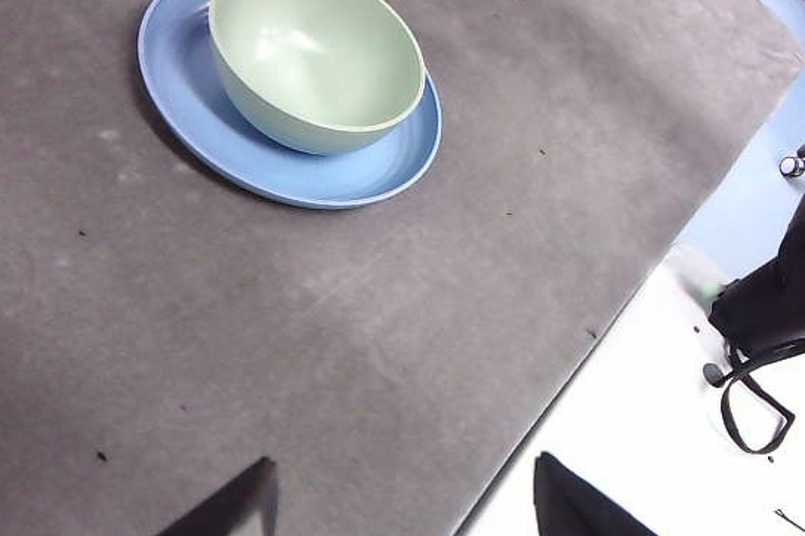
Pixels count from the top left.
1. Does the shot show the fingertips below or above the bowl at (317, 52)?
below
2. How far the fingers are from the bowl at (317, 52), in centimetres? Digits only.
42
